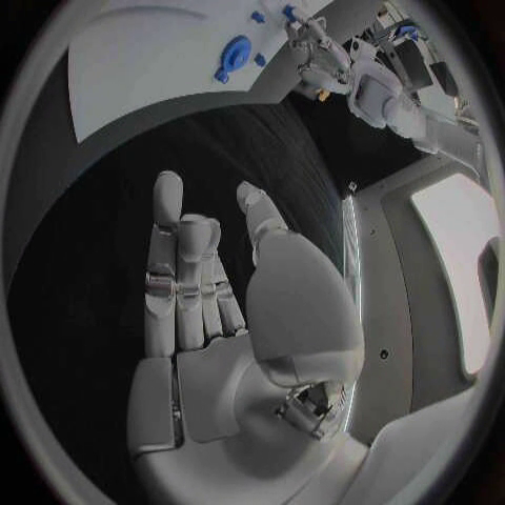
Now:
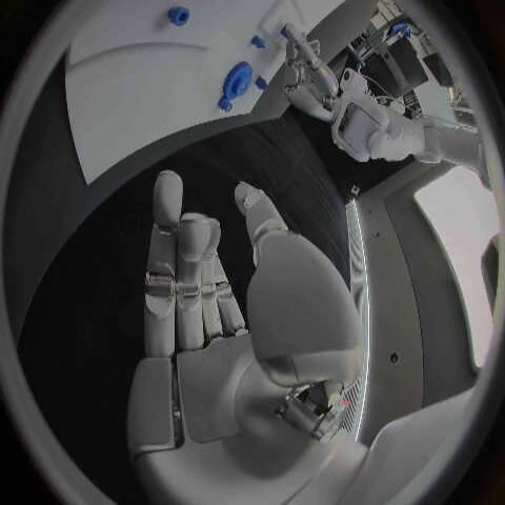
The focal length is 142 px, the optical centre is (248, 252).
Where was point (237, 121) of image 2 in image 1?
[234, 98]
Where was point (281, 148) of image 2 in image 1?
[280, 137]
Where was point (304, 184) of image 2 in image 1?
[301, 175]
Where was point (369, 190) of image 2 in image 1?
[367, 188]
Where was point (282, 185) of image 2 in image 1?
[279, 173]
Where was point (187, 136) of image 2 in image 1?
[182, 105]
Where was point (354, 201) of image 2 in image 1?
[350, 197]
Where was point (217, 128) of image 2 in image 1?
[213, 103]
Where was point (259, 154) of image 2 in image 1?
[257, 140]
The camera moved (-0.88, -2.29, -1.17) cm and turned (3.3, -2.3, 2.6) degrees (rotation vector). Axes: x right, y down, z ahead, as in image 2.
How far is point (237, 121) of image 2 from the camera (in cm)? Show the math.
In image 1: (234, 98)
Lens distortion: too large to triangulate
Estimated depth: about 33.5 cm
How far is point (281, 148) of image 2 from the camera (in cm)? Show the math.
In image 1: (280, 137)
Lens distortion: too large to triangulate
Estimated depth: about 133.3 cm
